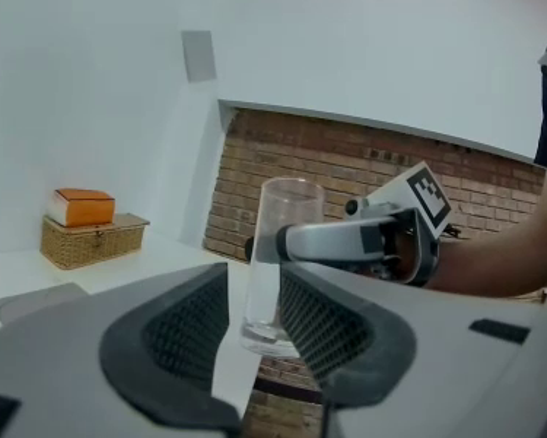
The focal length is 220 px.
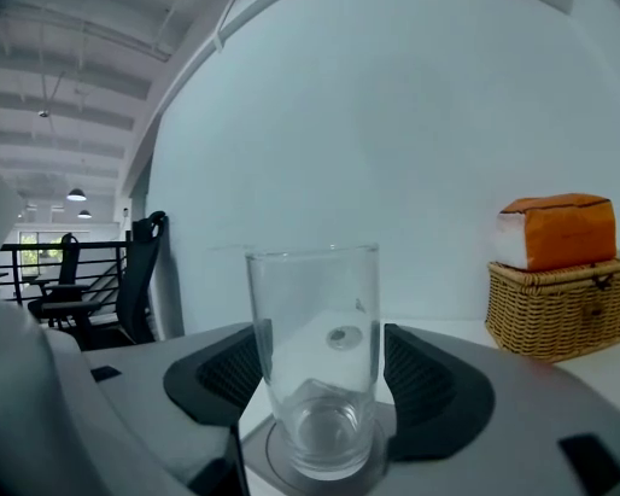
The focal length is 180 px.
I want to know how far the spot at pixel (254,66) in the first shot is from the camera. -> 32.2 inches
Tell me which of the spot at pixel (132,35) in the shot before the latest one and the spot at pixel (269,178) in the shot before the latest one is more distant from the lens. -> the spot at pixel (269,178) in the shot before the latest one
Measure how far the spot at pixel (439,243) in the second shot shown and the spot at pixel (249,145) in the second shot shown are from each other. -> 21.0 inches
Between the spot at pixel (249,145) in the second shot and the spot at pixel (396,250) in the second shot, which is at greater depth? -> the spot at pixel (249,145) in the second shot
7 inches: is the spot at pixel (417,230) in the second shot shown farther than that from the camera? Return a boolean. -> true
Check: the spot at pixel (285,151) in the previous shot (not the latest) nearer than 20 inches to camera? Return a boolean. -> false
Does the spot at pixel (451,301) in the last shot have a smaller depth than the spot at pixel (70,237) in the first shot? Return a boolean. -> true
